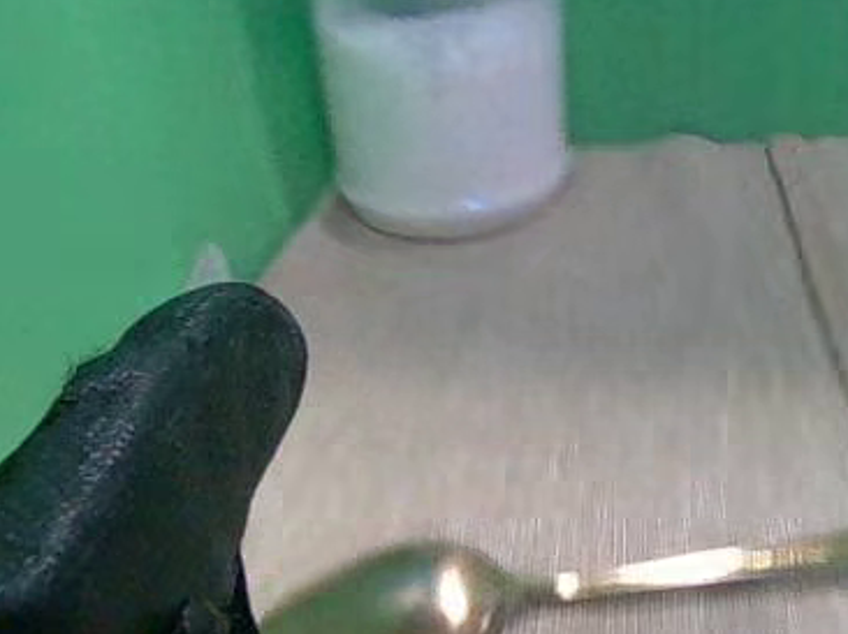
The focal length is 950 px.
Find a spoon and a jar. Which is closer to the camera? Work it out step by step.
Spoon: pixel (408, 616), depth ~ 23.5 cm
Jar: pixel (436, 3), depth ~ 34.6 cm
Comparison: 23.5 < 34.6
Closer to the camera: spoon
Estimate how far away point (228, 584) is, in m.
0.082
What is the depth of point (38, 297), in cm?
25.9
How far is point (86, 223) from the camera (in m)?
0.278
